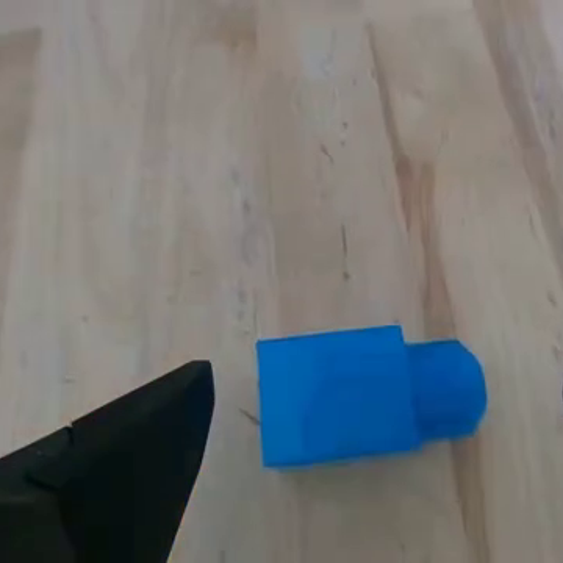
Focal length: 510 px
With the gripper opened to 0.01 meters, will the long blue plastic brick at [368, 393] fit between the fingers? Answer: no
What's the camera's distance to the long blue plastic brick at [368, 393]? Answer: roughly 13.1 centimeters
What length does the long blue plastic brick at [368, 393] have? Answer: roughly 6.0 centimeters
